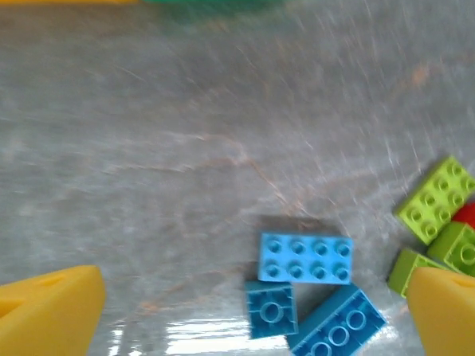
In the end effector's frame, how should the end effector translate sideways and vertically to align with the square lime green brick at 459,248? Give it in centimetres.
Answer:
You'd move 14.9 centimetres to the right and 8.0 centimetres down.
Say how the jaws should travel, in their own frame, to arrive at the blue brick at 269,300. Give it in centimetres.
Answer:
The fingertips will meet the blue brick at 269,300 after a gripper-frame move of 1.0 centimetres to the right, 9.9 centimetres down and 7.8 centimetres forward.
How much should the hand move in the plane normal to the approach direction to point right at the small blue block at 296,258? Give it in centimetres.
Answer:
In the gripper frame, pointing the fingers straight at the small blue block at 296,258 calls for a shift of 2.8 centimetres to the right and 7.8 centimetres down.
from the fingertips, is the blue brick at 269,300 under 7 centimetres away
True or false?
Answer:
False
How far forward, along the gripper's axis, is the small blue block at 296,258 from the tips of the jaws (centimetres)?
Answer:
About 9.5 centimetres.
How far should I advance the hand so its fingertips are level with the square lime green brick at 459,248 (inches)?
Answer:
Roughly 4.3 inches.
